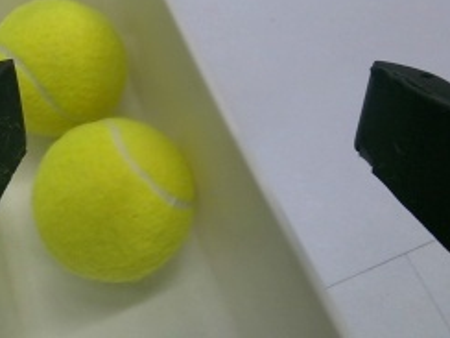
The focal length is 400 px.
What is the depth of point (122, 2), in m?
0.189
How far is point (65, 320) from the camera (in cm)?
17.8
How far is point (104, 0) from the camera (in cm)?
20.6
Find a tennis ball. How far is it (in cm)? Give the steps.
Position in the image: (113, 187)
Edges: (112, 119), (112, 281)
Size in the image = 281 - 119 = 162 px
Physical size ≈ 6.5 cm
Depth = focal length * physical size / size in the image = 400 * 6.5 / 162 = 16.0 cm
